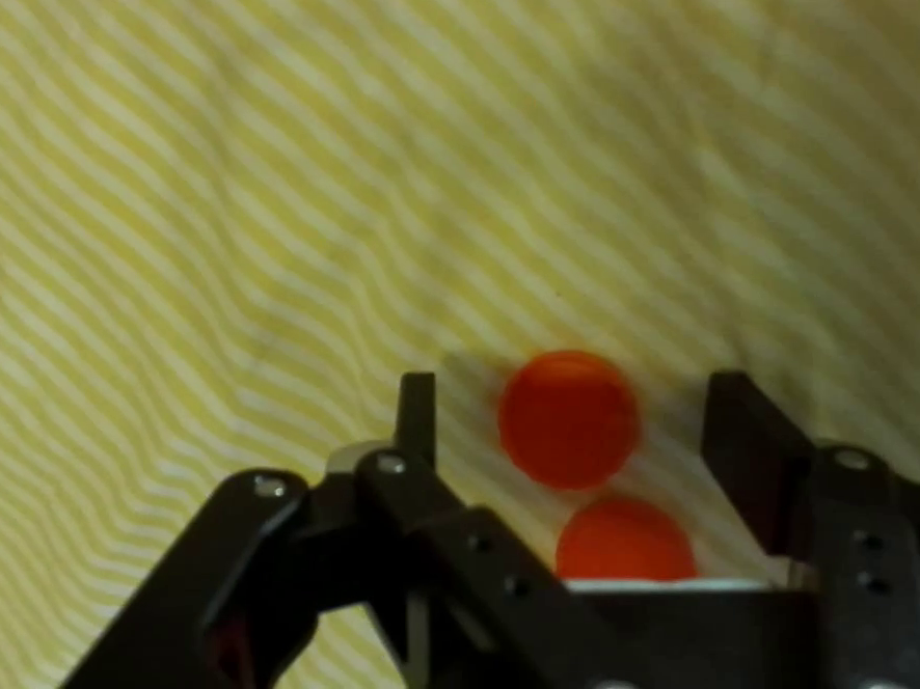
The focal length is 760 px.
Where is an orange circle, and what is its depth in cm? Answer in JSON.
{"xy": [570, 422], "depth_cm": 17.1}
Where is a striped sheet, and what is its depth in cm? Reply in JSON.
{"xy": [228, 178], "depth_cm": 18.7}
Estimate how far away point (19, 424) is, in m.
0.221
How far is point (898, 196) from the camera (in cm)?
13.7
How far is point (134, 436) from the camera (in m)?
0.209
